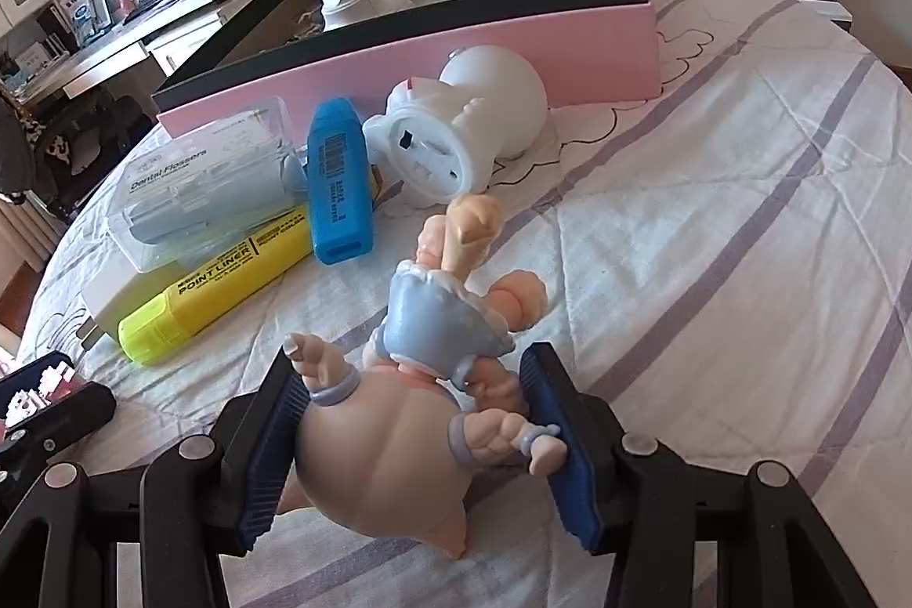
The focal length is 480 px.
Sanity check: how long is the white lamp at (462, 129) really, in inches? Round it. 3
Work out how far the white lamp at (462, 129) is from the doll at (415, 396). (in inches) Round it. 4
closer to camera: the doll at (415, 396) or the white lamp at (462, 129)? doll
